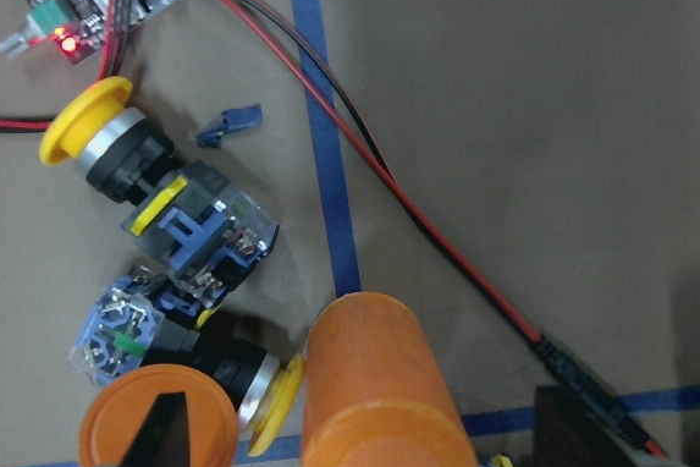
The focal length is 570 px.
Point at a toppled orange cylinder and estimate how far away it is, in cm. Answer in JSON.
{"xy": [384, 429], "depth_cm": 14.0}
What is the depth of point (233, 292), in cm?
22.0
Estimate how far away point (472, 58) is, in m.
0.203
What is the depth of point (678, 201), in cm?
21.1
